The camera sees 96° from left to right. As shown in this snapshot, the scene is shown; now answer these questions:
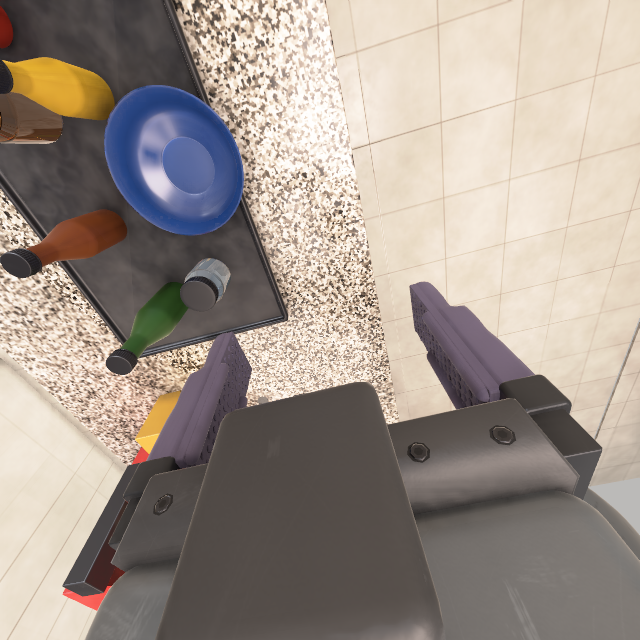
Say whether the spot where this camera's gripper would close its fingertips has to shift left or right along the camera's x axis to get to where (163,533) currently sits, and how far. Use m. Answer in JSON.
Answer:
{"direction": "left", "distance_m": 0.037}

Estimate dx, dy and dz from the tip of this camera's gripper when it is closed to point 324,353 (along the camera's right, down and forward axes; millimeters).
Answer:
(7, 69, 484)

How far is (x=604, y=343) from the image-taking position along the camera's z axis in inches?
72.71

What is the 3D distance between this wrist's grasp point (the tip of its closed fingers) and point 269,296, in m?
0.408

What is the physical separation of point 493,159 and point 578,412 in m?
2.062

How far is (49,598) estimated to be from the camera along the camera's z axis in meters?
1.621

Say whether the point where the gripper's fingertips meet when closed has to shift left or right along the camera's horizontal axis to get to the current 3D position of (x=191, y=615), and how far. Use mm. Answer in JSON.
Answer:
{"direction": "left", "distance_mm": 17}

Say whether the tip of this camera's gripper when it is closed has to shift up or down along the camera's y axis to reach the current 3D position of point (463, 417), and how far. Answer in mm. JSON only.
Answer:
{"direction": "down", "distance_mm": 17}

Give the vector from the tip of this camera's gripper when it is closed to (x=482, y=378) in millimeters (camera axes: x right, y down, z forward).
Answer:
(46, 12, -71)

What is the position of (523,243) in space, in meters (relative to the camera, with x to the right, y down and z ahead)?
(1.038, -0.390, 1.474)

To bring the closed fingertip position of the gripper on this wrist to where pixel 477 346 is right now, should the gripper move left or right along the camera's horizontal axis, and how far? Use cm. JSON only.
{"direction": "right", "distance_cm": 5.0}

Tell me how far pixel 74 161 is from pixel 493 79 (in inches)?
56.40

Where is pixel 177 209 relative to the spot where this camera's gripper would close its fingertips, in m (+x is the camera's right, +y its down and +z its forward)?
(-0.223, -0.176, 0.288)

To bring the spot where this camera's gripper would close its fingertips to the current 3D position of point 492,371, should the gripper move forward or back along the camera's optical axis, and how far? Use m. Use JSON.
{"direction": "back", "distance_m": 0.071}

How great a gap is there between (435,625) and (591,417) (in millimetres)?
3113

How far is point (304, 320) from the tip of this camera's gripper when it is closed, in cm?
43.8

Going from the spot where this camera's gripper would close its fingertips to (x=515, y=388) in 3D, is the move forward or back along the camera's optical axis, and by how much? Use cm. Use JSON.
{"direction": "back", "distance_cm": 7.9}

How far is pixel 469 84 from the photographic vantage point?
3.698 ft

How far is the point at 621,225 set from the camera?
4.759 feet

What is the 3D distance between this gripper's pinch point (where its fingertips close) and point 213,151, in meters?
0.390
